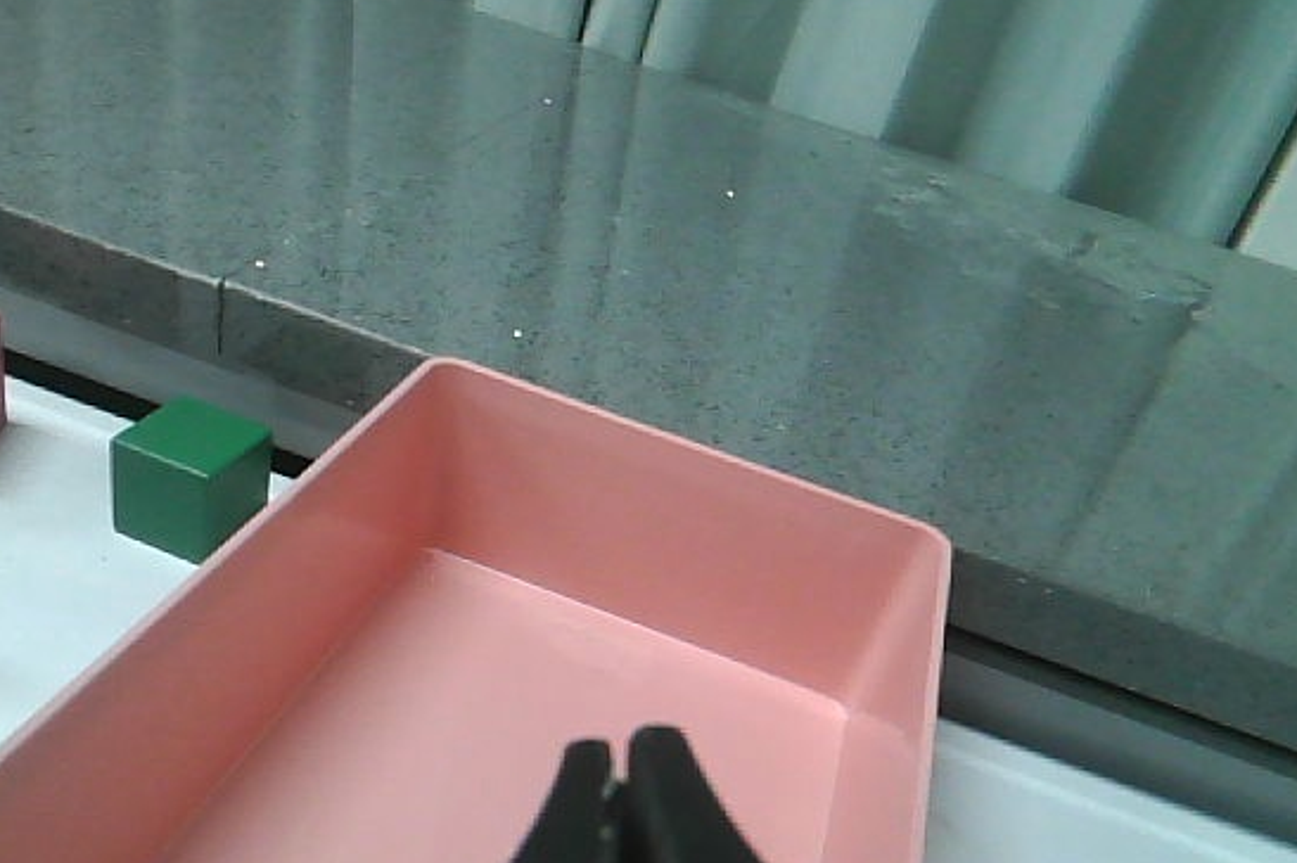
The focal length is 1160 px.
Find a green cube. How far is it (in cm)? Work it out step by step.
Pixel: (193, 461)
Edges: (158, 545), (214, 407)
Size in the image = √((214 - 158)² + (545 - 407)²) = 149 px
True size ≈ 6.7 cm
Depth = focal length × true size / size in the image = 1160 × 6.7 / 149 = 52.2 cm
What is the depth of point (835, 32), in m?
1.06
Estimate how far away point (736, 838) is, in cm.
9.2
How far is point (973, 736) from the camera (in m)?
0.55
